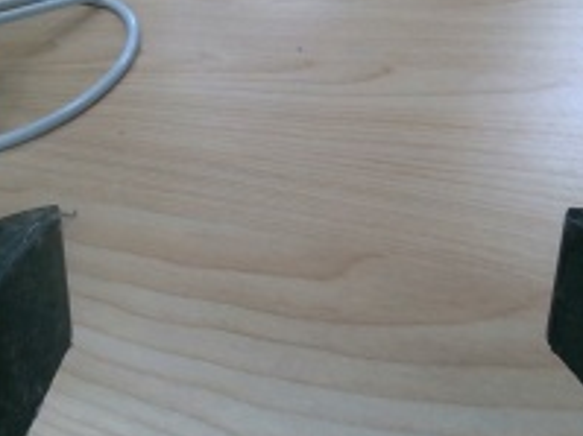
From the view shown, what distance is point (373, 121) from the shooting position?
0.238 metres

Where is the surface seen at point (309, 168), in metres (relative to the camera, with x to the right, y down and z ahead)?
(0.006, -0.018, 0.225)

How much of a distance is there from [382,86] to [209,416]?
0.147 meters

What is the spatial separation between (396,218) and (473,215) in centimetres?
2.3

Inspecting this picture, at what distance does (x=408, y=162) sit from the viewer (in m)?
0.221

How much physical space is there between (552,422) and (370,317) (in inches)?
2.04

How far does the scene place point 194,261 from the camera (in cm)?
20.2

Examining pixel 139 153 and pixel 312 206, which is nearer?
pixel 312 206

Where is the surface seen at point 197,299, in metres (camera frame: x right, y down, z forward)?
(-0.029, 0.025, 0.192)

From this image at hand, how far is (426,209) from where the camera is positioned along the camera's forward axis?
20.5 centimetres

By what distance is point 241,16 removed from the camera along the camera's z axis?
0.303 m

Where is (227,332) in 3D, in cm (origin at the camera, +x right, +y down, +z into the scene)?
(-1.9, 3.3, 18.3)

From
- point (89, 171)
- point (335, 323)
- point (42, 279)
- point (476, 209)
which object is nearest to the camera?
point (42, 279)

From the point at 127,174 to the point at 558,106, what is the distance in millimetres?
158

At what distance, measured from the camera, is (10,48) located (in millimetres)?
312

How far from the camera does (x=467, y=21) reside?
10.84 inches

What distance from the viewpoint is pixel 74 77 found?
0.937ft

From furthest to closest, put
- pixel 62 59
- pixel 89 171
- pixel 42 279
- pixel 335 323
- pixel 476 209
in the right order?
pixel 62 59 > pixel 89 171 > pixel 476 209 > pixel 335 323 > pixel 42 279

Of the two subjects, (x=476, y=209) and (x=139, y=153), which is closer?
(x=476, y=209)

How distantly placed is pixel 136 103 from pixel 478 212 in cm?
14.7

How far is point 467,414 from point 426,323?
27mm

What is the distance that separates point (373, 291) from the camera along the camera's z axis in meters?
0.186
